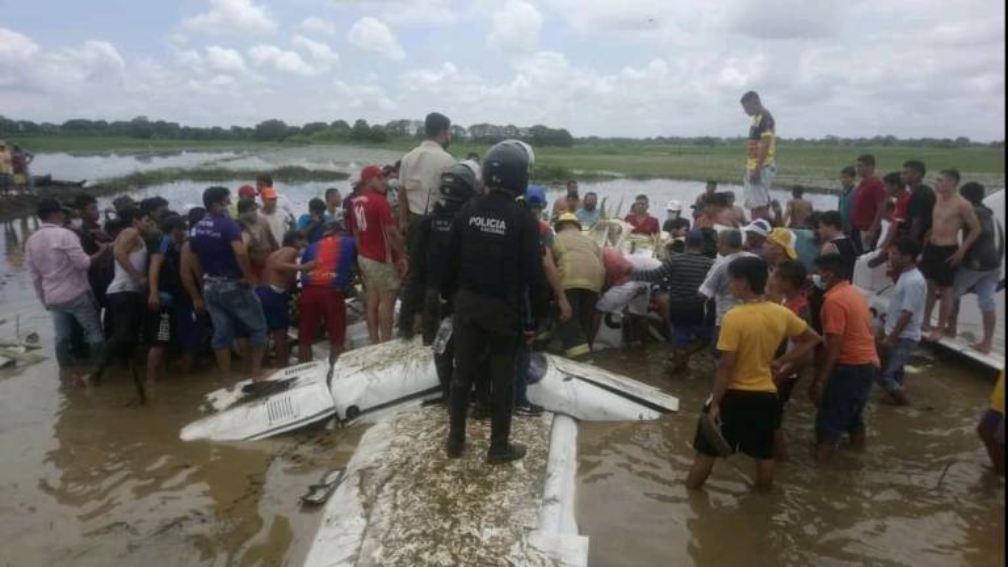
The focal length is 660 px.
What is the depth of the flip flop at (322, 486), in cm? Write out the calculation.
Edges: (338, 468), (308, 506)
True size: about 34.8 cm
Size in pixels = sqrt((338 - 308)^2 + (506 - 468)^2) = 48 px
Depth = focal length * true size / size in pixels = 660 * 34.8 / 48 = 478.5 cm
